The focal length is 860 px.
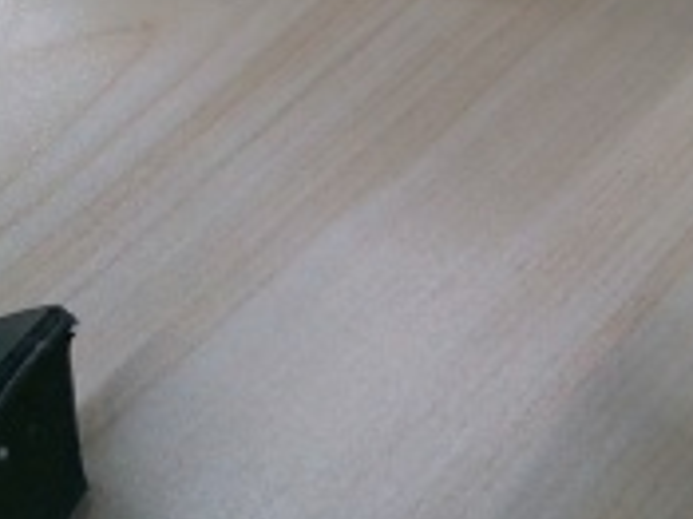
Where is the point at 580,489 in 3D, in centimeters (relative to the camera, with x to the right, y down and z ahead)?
(2.8, 2.7, 10.1)

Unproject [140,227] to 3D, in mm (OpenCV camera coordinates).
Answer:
(-29, -4, 118)

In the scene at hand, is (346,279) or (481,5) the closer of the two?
(346,279)

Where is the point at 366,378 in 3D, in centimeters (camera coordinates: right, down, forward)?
(0.2, 1.5, 10.8)

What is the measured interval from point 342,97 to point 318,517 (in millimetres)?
64

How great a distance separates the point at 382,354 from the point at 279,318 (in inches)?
0.56

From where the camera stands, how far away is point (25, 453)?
0.251ft

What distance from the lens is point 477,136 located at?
129mm

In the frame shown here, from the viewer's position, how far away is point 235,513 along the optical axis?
0.322ft

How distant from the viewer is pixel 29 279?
0.11m

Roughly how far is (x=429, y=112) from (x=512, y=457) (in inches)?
2.13

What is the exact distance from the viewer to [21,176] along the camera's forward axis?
0.400 ft

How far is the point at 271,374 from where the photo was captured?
0.11 metres

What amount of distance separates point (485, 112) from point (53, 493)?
83 millimetres

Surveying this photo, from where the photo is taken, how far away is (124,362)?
0.11m

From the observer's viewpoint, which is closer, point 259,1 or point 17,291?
point 17,291

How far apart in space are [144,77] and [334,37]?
31 millimetres

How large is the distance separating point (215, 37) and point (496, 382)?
71 millimetres

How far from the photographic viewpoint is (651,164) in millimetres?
127

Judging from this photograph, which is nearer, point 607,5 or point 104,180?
point 104,180

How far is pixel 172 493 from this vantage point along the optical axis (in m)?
0.10
